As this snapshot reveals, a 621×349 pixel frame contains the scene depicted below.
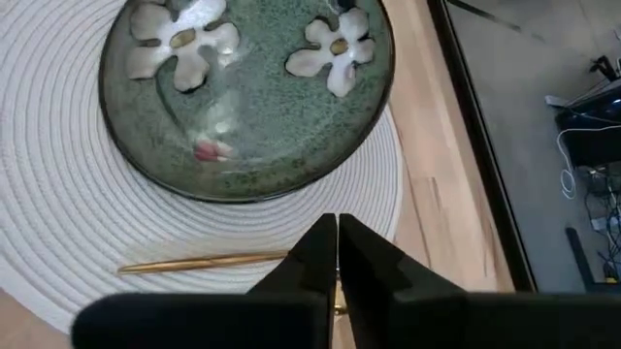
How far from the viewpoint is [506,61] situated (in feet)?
7.64

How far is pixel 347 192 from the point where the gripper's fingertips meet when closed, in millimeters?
206

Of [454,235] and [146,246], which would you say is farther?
[454,235]

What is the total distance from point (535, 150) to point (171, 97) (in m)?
2.52

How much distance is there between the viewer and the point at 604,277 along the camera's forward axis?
2107 millimetres

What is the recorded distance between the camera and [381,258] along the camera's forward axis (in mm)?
71

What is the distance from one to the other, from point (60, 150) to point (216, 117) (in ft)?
0.35

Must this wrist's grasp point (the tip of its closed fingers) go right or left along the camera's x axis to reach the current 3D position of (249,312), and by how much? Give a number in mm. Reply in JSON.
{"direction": "left", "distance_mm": 17}

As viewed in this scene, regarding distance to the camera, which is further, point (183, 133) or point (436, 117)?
point (436, 117)

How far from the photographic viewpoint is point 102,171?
0.21m

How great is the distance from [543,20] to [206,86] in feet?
12.44

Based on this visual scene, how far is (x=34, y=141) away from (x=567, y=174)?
290.1 centimetres

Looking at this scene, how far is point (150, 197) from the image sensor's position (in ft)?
0.74

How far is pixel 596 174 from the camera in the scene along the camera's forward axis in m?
2.33

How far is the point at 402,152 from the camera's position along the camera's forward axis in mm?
372

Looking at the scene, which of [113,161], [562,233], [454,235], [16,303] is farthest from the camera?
[562,233]

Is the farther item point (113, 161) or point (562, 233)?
point (562, 233)

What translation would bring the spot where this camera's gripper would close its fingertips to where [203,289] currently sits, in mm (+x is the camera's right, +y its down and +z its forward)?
(-87, 63, 115)

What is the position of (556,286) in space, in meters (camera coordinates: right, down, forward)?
(1.430, 0.644, 1.814)

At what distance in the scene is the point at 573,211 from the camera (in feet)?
7.10

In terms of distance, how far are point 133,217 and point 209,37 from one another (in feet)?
0.50

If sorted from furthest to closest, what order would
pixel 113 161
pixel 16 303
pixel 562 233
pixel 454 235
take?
pixel 562 233 > pixel 454 235 > pixel 113 161 > pixel 16 303

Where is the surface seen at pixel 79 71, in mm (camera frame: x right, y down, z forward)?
(-166, -75, 224)

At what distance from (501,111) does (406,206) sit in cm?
213.4

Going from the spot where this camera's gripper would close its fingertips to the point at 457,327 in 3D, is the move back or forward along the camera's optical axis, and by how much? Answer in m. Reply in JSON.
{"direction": "back", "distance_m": 0.071}

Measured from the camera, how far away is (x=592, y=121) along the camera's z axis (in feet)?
7.36

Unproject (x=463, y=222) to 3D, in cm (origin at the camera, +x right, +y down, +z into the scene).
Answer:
(19.0, 5.8, 39.1)
